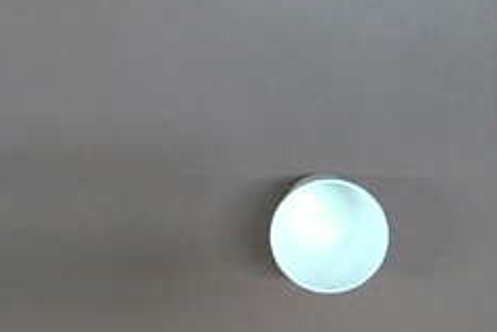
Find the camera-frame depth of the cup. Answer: 0.591 metres
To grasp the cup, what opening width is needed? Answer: 0.081 metres
